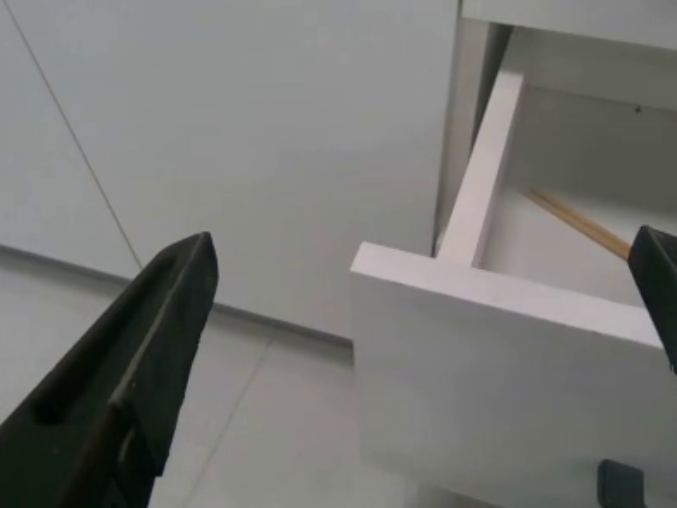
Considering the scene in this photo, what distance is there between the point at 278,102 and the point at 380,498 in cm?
43.1

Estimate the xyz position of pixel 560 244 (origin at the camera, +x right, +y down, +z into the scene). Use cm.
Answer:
(18.4, -0.8, 46.1)

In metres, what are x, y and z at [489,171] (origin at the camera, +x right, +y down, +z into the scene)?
(0.087, -0.047, 0.324)

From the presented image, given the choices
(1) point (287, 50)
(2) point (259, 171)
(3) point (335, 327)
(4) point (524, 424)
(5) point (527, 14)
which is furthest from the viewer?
(3) point (335, 327)

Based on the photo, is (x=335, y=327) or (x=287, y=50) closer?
(x=287, y=50)

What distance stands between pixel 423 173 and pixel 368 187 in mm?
53

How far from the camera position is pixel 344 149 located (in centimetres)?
47.0

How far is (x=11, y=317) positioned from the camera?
832mm

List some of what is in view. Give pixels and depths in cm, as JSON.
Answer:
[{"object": "drawer", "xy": [499, 310], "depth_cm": 21.5}]

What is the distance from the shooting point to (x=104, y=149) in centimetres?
57.6

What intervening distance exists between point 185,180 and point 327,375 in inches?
11.87

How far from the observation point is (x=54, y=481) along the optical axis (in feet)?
0.231

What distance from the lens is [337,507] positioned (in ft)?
2.016

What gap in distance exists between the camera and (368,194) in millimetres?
495

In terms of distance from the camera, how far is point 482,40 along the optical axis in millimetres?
371

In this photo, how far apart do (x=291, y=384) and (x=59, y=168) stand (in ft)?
1.163

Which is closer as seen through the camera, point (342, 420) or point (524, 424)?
point (524, 424)

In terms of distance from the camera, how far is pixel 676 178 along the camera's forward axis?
50.6 centimetres
